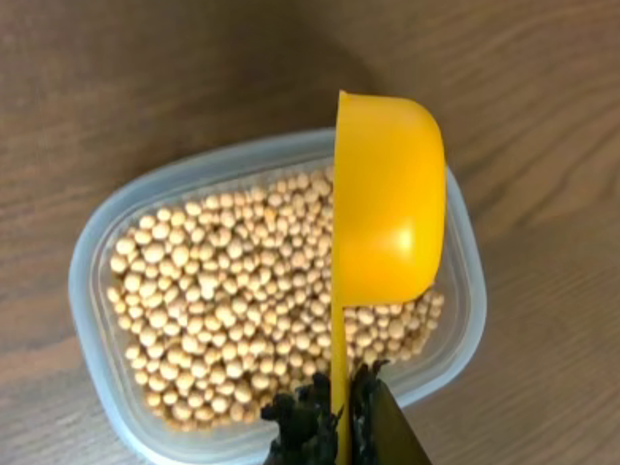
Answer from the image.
Input: Estimate depth: the spot at pixel (43,124). No need to be exact.
Output: approximately 0.26 m
Input: Estimate depth: the spot at pixel (183,23). No need to be exact.
Output: approximately 0.27 m
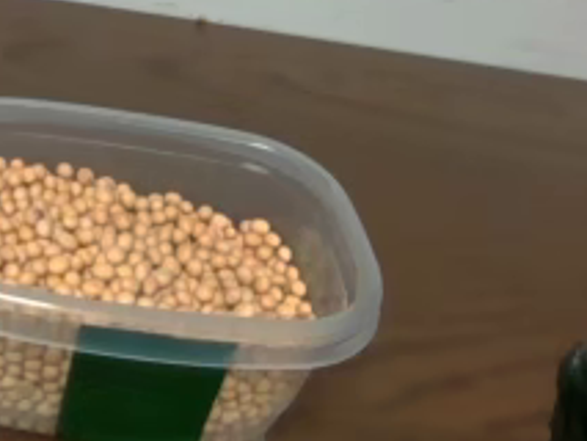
Input: Estimate depth: the spot at pixel (12,321). No need to be exact.
Output: approximately 0.25 m
Input: Estimate depth: the spot at pixel (31,425). No need to be exact.
Output: approximately 0.29 m
